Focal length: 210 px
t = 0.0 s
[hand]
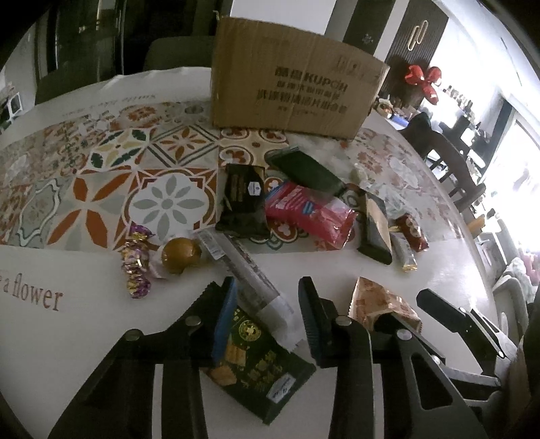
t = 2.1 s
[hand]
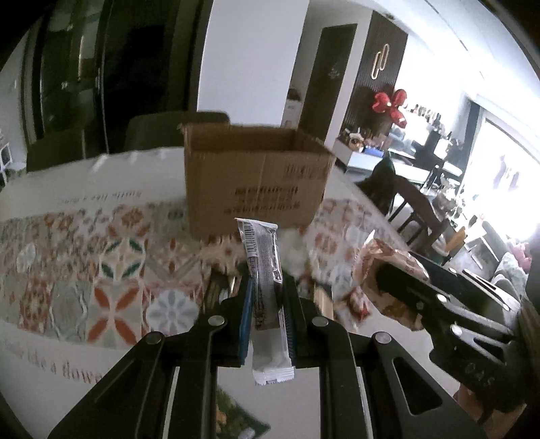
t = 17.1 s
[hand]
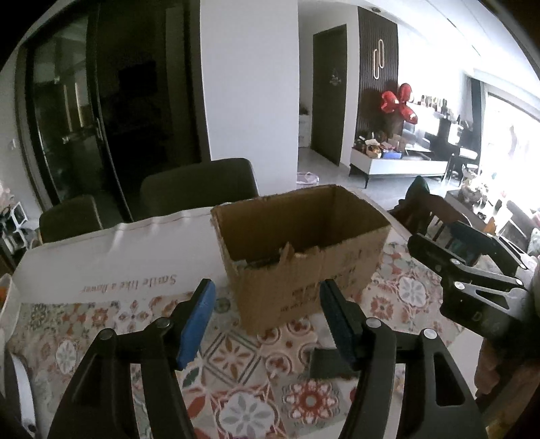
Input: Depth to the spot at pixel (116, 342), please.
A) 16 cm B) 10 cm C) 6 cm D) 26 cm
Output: C
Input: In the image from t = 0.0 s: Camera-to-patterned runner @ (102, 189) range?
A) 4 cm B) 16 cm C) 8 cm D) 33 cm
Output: B
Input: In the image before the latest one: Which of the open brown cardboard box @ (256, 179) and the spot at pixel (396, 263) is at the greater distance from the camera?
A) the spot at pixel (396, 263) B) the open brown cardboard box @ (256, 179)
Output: B
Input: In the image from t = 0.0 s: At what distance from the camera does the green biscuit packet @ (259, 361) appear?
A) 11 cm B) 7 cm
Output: A
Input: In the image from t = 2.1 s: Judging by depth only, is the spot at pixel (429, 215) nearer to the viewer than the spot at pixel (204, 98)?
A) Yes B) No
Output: A
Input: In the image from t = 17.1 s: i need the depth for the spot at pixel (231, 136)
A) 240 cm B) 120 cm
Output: B
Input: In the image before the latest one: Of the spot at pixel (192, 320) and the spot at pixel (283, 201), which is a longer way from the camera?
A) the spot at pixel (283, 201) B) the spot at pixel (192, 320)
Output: A
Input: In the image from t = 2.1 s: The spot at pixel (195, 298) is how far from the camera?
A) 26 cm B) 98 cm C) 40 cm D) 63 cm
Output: A
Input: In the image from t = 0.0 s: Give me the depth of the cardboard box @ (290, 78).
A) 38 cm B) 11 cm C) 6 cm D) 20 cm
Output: D
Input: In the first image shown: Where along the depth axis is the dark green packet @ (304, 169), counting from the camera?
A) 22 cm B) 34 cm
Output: A
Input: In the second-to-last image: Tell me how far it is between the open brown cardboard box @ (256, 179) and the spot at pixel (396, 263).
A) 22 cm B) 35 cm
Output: A
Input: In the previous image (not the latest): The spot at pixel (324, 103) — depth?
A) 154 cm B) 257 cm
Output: B
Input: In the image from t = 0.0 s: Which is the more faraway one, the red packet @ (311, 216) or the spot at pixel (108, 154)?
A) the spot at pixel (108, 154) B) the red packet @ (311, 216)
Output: A
